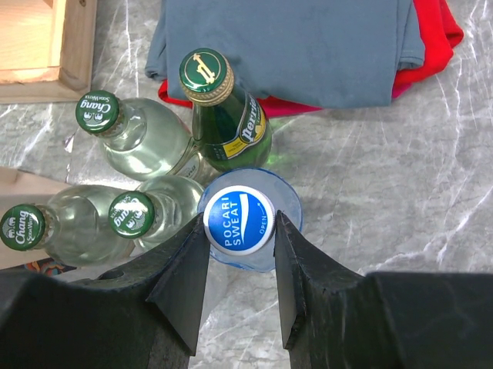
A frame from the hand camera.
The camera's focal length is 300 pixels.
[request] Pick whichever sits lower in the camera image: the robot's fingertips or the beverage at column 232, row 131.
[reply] The robot's fingertips
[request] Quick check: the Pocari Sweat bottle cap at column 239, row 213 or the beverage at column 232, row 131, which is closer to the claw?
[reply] The Pocari Sweat bottle cap
